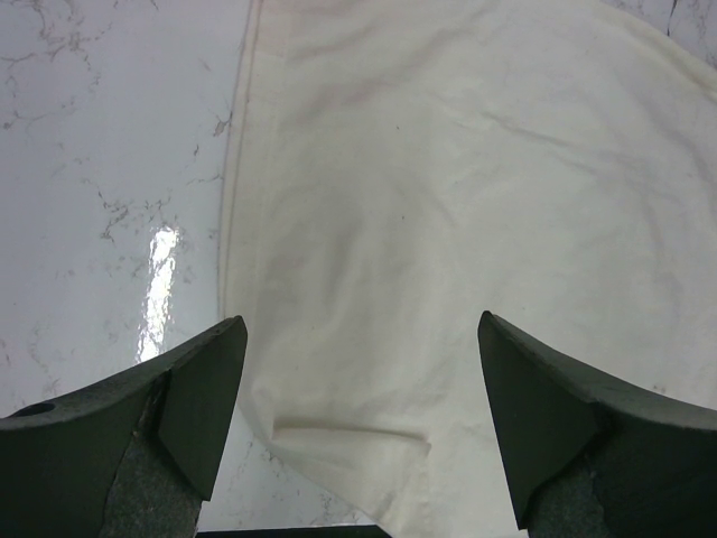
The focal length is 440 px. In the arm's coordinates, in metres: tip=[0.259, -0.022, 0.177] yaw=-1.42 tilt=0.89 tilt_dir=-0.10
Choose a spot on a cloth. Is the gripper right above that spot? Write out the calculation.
Cloth: at (446, 161)
Where the gripper would land: (293, 291)
Error right in the image ≈ 0.118 m
Error up in the image ≈ 0.096 m
Image right, in the arm's axes = (cos(yaw), sin(yaw)) = (cos(-1.42), sin(-1.42)) = (0.150, -0.989)
Image up, in the arm's axes = (-sin(yaw), cos(yaw)) = (0.989, 0.150)
Move = error right × image right + error up × image up = 0.118 × (0.150, -0.989) + 0.096 × (0.989, 0.150) = (0.113, -0.102) m
Goal = tip + move = (0.259, -0.022) + (0.113, -0.102) = (0.372, -0.124) m
Distance to move = √(0.113² + (-0.102)²) = 0.152 m
Lined up (within 0.02 m)? 0.152 ≥ 0.02, so no
